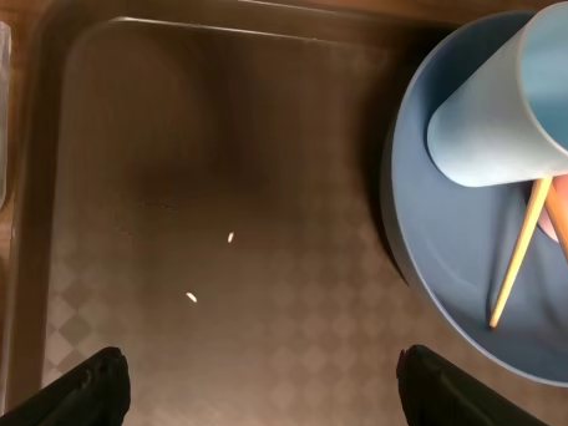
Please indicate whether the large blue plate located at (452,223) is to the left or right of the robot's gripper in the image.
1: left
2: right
2: right

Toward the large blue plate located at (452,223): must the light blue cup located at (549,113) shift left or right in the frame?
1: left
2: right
1: left

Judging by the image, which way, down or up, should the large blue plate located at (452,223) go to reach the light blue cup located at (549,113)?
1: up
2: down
1: up

